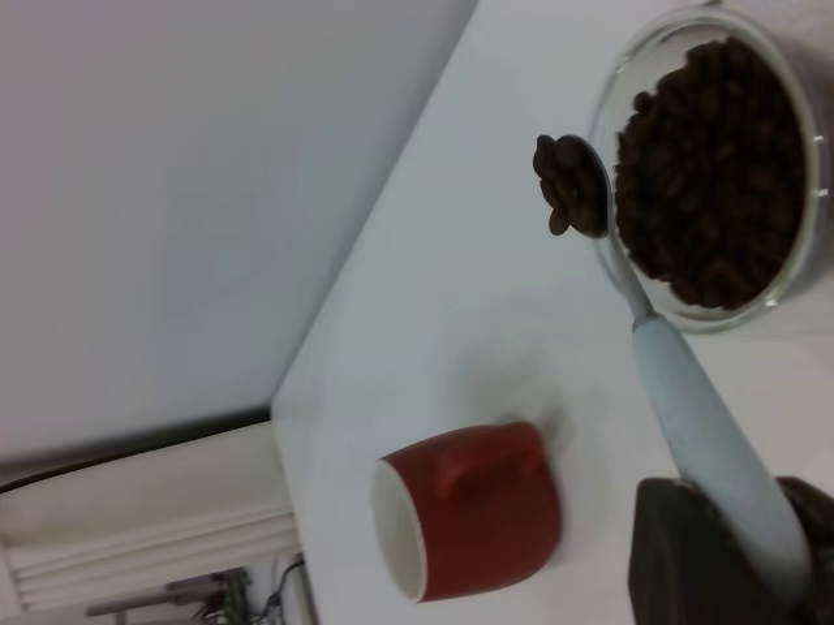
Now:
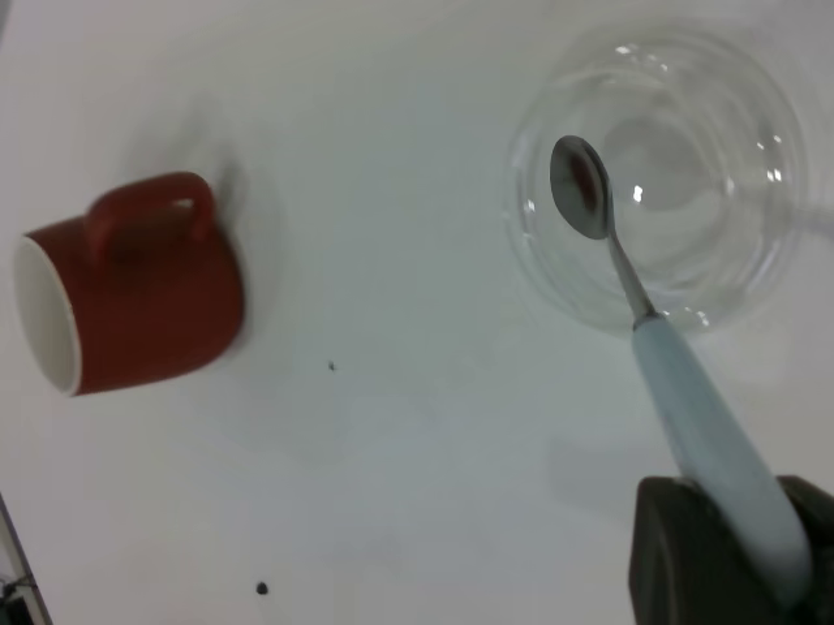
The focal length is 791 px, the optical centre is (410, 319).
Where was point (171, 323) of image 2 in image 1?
[499, 548]
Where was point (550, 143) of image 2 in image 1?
out of view
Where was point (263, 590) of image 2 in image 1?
out of view
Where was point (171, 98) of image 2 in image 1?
[507, 333]
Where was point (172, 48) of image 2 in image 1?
[512, 295]
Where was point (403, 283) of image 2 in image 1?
hidden
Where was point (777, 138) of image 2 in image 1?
out of view
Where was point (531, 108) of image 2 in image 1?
out of view
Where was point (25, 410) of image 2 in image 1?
[344, 531]
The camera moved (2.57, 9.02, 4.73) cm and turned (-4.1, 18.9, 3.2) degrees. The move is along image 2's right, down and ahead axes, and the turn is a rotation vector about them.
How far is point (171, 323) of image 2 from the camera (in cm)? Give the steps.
Same point in image 1: (499, 548)
Lens distortion: small
Without the rotation = (499, 548) rotated by (4.1, -18.9, -3.2) degrees = (247, 492)
Disparity in y = 492 - 323 = 169 px
Pixels from centre = 492 - 319 = 173 px
Depth = (focal length · move down - pixels from centre · move ahead) / disparity = (791 · 9.02 - 173 · 4.73) / 169 = (7134.82 - 818.29) / 169 = 6316.53 / 169 = 37.4 cm
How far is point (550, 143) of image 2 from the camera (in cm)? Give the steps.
Same point in image 1: out of view, so can't triangulate
Depth by eye ≈ 25.5 cm
